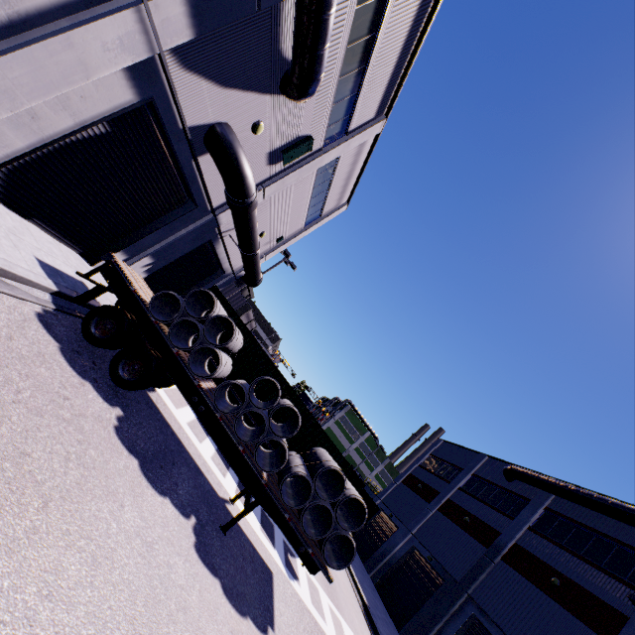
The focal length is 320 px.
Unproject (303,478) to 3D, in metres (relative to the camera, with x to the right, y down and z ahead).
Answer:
(-0.43, 4.76, 9.38)

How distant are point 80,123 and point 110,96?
91 cm

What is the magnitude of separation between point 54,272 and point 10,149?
2.77m

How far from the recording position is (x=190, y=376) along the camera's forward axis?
816 centimetres

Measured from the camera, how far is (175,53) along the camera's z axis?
7.18 meters

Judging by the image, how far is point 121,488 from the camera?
536cm

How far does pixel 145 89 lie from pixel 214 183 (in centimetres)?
457

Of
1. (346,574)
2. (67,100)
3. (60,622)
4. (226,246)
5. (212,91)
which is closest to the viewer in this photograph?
(60,622)

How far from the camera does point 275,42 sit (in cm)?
856

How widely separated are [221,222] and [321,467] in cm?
1119

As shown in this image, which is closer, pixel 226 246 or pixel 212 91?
pixel 212 91

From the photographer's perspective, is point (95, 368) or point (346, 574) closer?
point (95, 368)

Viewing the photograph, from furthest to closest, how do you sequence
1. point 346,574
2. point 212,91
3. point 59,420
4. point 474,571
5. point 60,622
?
point 474,571 → point 346,574 → point 212,91 → point 59,420 → point 60,622

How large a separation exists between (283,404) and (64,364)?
475cm

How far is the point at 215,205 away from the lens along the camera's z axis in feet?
43.8

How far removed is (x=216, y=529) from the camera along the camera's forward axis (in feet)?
24.8

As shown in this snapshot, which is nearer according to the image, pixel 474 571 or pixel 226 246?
pixel 226 246

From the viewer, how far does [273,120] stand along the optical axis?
11.1m

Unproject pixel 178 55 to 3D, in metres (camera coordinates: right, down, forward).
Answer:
(-3.19, -6.00, 7.26)

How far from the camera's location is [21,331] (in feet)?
18.7

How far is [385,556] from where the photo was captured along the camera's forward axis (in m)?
27.1

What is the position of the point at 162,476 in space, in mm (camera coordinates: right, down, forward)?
(-3355, 3440, 6859)

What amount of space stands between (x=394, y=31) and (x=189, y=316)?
1209 centimetres
